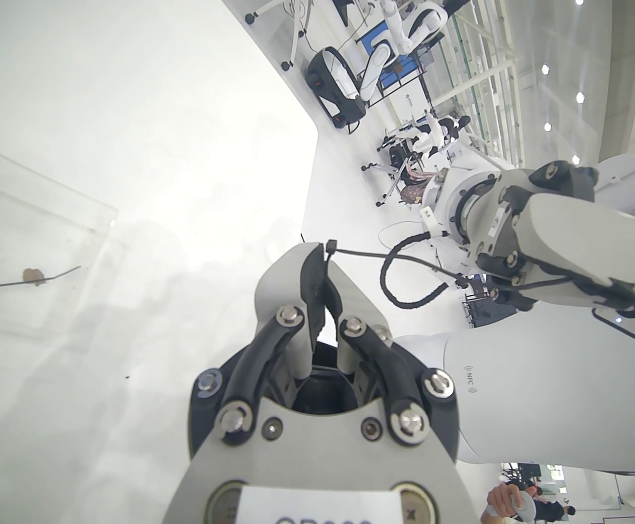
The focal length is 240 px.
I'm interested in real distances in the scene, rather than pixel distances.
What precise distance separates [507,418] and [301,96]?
257.0 centimetres

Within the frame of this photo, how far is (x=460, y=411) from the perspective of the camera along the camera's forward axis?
0.34 m

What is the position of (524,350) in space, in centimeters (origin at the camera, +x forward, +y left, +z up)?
(32.6, -28.8, -12.8)

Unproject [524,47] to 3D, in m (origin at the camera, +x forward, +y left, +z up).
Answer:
(3.854, -3.684, 3.939)

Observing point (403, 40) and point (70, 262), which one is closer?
point (70, 262)

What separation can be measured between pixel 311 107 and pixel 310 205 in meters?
1.12

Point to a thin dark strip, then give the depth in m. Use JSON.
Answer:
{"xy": [62, 274], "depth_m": 0.162}

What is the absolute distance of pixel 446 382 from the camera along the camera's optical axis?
7.4 cm

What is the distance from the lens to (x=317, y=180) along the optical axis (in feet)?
6.57

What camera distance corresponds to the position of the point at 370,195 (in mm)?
2939

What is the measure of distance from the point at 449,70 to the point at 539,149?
2507 millimetres

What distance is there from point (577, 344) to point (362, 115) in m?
2.68

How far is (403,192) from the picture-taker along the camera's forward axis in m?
3.03

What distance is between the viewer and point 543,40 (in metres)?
3.47

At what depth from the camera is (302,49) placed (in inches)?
94.82

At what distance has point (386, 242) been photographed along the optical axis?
2.93m

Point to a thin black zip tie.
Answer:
[377,255]

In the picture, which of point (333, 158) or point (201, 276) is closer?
point (201, 276)

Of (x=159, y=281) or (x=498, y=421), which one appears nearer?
(x=159, y=281)
